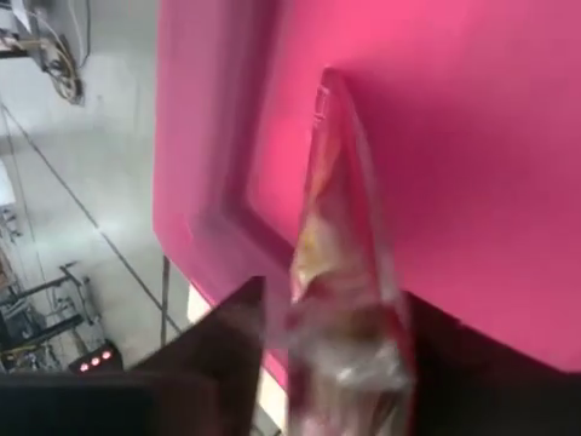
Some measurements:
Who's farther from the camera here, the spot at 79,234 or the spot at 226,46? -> the spot at 79,234
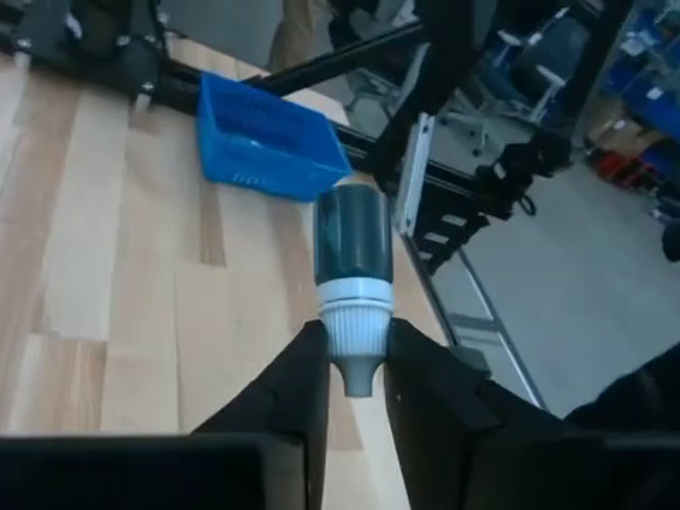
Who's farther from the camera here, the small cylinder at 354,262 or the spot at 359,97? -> the spot at 359,97
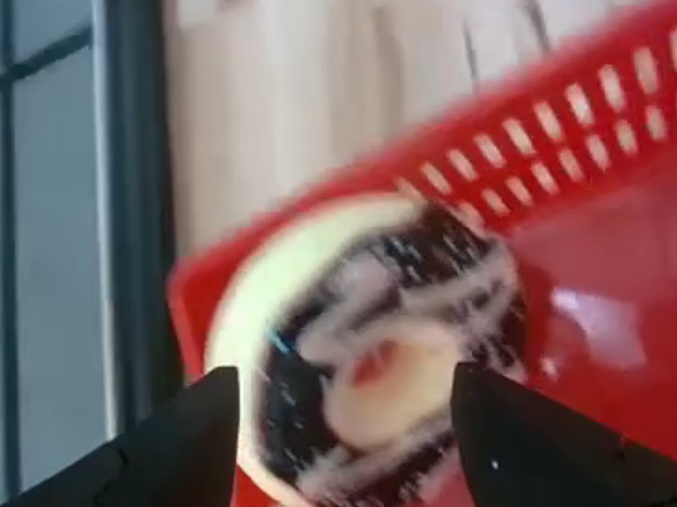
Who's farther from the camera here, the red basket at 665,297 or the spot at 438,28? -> the spot at 438,28
